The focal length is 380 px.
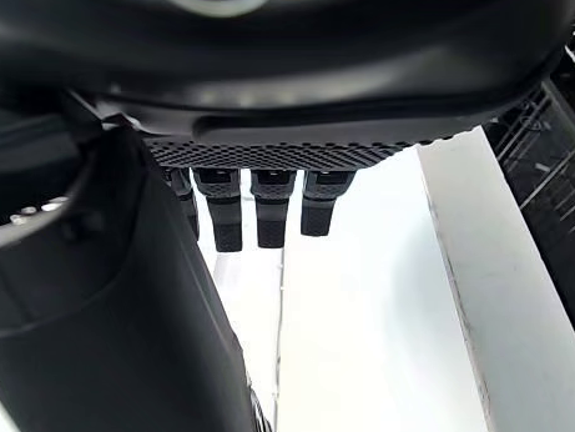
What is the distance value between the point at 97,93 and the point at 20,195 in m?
0.018

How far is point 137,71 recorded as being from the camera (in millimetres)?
50

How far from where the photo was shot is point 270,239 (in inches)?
7.25

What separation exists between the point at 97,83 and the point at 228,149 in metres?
0.032

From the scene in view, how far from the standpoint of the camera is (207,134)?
64 mm

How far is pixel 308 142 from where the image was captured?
0.072m

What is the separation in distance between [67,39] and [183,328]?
45 mm

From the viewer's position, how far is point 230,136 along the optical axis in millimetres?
66

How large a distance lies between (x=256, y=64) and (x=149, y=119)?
20 mm

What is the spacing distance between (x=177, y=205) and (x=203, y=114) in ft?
0.057

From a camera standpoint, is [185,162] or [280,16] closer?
[280,16]

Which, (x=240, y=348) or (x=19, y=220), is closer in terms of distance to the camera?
(x=19, y=220)

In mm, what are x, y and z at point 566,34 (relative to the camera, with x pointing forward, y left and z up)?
(63, -44, 29)

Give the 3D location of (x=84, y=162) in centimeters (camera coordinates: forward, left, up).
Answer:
(5.0, 2.8, 0.7)

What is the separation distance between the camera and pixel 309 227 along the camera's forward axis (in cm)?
17.4

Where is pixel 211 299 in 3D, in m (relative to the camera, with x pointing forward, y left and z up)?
(0.073, 0.015, -0.016)

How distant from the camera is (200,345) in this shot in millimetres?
65

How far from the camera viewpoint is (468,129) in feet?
0.235

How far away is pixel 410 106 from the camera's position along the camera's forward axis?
64 millimetres
